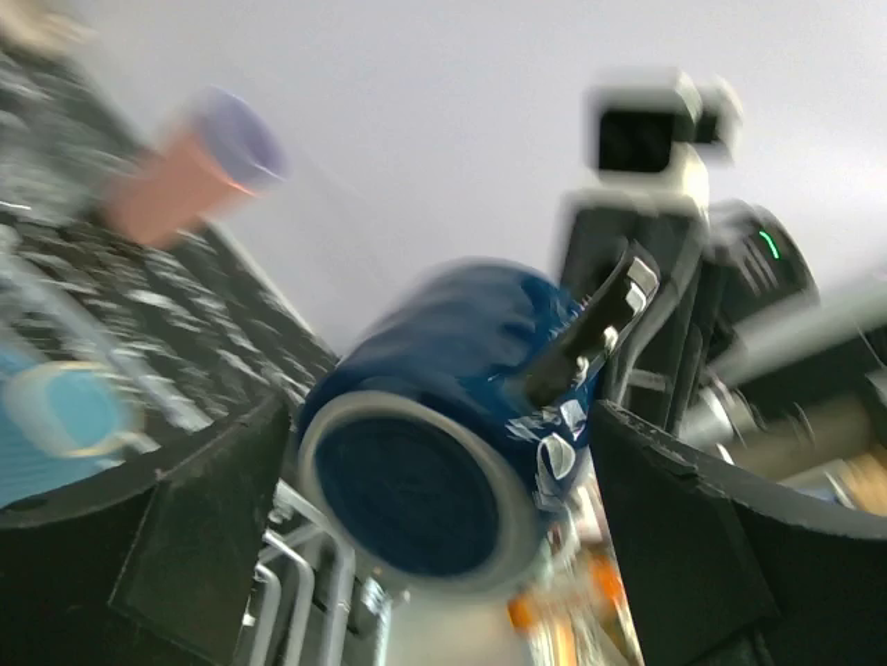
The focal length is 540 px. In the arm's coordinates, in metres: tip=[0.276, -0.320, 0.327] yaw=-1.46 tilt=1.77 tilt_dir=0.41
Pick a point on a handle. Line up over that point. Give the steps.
Handle: at (577, 354)
Going straight down, the gripper lands at: (393, 432)
Offset right in the image ≈ 0.014 m
Offset up in the image ≈ 0.012 m
Image right, in the arm's axes = (cos(yaw), sin(yaw)) = (cos(-1.46), sin(-1.46)) = (0.111, -0.994)
Image up, in the arm's axes = (-sin(yaw), cos(yaw)) = (0.994, 0.111)
Move = offset right * image right + offset up * image up = 0.014 * (0.111, -0.994) + 0.012 * (0.994, 0.111) = (0.013, -0.013) m
Target = tip + move = (0.276, -0.320) + (0.013, -0.013) = (0.289, -0.333) m
Length of the move = sqrt(0.013^2 + (-0.013)^2) = 0.018 m
Already lined up (within 0.02 m)? 0.018 < 0.02, so yes
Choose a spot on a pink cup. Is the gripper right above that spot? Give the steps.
Pink cup: at (223, 153)
Going straight down, the gripper lands at: (393, 432)
Offset right in the image ≈ -0.109 m
Offset up in the image ≈ 0.365 m
Image right, in the arm's axes = (cos(yaw), sin(yaw)) = (cos(-1.46), sin(-1.46)) = (0.111, -0.994)
Image up, in the arm's axes = (-sin(yaw), cos(yaw)) = (0.994, 0.111)
Move = offset right * image right + offset up * image up = -0.109 * (0.111, -0.994) + 0.365 * (0.994, 0.111) = (0.351, 0.149) m
Target = tip + move = (0.276, -0.320) + (0.351, 0.149) = (0.627, -0.171) m
Length of the move = sqrt(0.351^2 + 0.149^2) = 0.381 m
Lined up (within 0.02 m)? 0.381 >= 0.02, so no
